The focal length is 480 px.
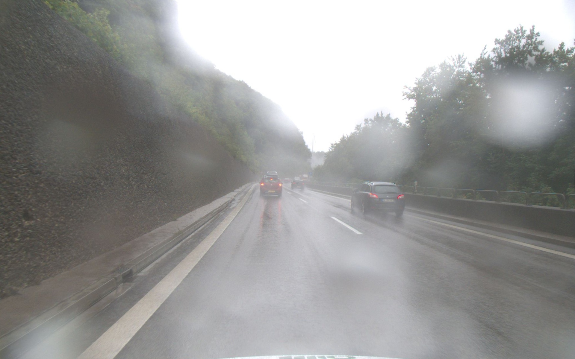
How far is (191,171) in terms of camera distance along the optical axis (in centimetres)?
2039

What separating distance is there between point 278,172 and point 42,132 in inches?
1188

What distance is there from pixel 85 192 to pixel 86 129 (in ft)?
4.41

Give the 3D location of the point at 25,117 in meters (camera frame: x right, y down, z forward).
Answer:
(-3.68, -0.77, 6.66)

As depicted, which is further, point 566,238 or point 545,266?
point 566,238

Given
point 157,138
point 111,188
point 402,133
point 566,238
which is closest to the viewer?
point 111,188

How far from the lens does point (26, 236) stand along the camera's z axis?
6065mm

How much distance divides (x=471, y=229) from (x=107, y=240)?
11501mm

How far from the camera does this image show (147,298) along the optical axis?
601 centimetres

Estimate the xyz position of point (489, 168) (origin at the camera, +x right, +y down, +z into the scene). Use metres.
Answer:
(18.16, -0.72, 44.56)

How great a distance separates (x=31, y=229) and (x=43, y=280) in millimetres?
658

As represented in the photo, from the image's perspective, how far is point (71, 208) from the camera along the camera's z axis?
746 centimetres

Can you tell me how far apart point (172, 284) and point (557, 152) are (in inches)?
1332

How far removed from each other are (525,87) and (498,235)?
35.0 meters

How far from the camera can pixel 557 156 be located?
32995 mm

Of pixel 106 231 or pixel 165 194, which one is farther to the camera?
pixel 165 194

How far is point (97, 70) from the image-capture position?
10757mm

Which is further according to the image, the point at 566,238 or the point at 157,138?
the point at 157,138

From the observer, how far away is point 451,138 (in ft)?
189

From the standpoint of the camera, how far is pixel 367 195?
2007 cm

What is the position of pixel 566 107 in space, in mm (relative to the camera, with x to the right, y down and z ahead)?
(21579, -5182, 38055)

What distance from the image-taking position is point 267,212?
36.8m

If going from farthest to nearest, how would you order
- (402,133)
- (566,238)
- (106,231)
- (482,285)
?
(402,133) > (566,238) > (106,231) > (482,285)
